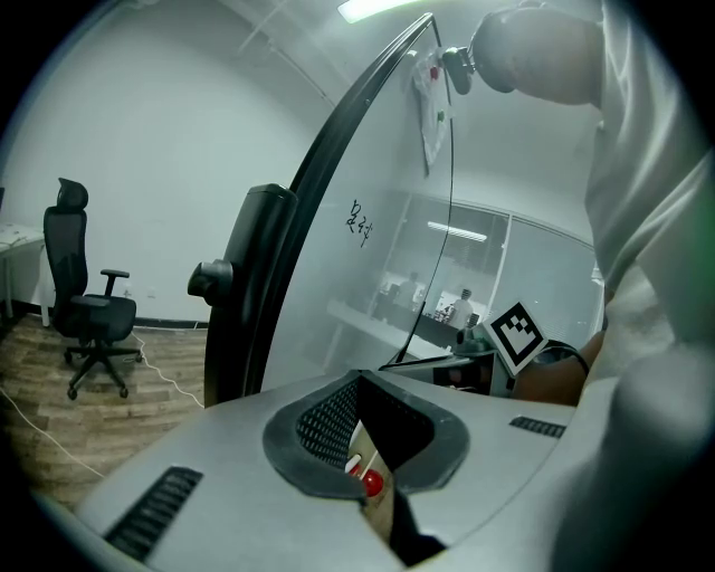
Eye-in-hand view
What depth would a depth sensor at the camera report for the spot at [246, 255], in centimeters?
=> Approximately 7.4 centimeters.
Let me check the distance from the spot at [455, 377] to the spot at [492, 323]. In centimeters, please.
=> Approximately 6.9 centimeters.
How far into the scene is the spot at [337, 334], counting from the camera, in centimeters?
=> Approximately 20.4 centimeters.
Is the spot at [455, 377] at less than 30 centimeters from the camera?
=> Yes.
